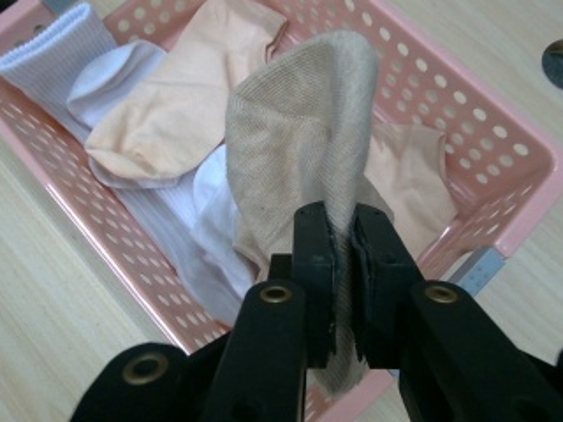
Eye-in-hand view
Would you say the surface at (382, 162) sits under 0.5 m away from the camera? Answer yes or no. yes
distance camera the surface at (30, 106)
Use metres. It's 0.273 m away.
What depth would a depth sensor at the camera report for the surface at (380, 345) in metres? I'd say 0.079 m.
Could you estimate how far the surface at (280, 224) is from the camera in metres? Roughly 0.157 m.
Using depth, how far is the surface at (30, 106) from the surface at (271, 238) in metres? That's roughly 0.221 m.
Between the surface at (2, 213) and the surface at (389, 394), which is at greater depth? The surface at (2, 213) is further away.
Is the surface at (271, 238) in excess of 0.3 m from the lens? Answer yes or no. no
